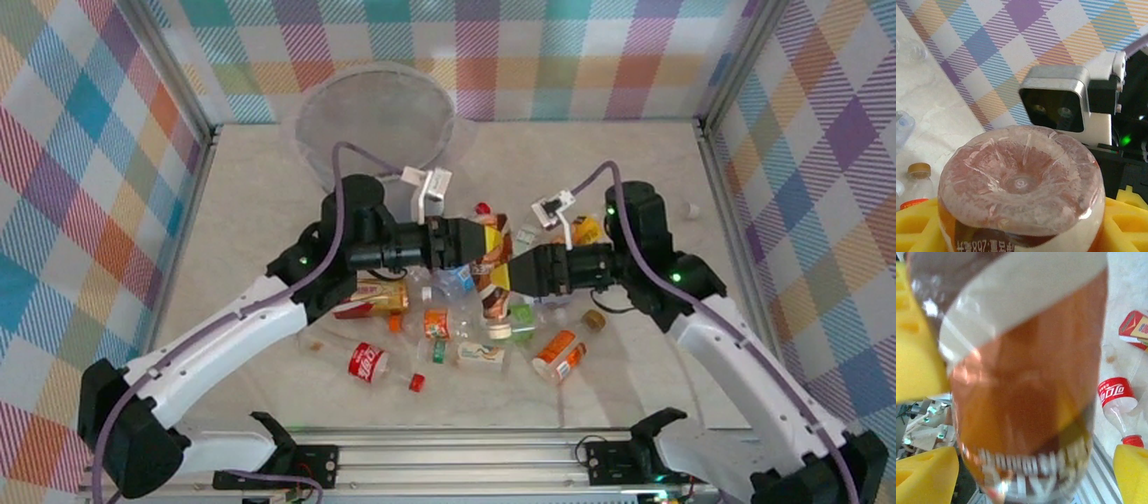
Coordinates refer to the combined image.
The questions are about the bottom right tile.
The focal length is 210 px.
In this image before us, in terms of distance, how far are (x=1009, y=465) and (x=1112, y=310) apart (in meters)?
0.552

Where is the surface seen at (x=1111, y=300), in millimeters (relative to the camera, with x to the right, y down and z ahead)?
(238, -206, 534)

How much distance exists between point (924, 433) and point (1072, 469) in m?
1.472

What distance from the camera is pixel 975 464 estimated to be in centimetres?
6.6

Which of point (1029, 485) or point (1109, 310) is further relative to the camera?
point (1109, 310)

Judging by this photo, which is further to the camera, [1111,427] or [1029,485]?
[1111,427]

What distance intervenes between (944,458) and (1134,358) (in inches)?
16.80

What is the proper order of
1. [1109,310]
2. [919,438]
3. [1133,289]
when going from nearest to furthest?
[1133,289] → [1109,310] → [919,438]

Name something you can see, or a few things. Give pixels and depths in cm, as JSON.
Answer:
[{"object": "red-labelled cola bottle", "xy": [1117, 399], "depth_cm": 35.1}]

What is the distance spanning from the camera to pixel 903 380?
0.203ft

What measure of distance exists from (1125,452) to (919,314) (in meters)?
0.087

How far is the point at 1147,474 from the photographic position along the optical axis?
0.214 feet

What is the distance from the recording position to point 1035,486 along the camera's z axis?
6.2cm

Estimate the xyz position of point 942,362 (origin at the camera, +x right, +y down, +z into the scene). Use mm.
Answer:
(-21, -4, 55)

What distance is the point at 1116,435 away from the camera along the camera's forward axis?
0.391 m

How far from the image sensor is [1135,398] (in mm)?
350

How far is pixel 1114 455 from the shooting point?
0.091 meters

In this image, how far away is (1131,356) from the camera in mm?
421
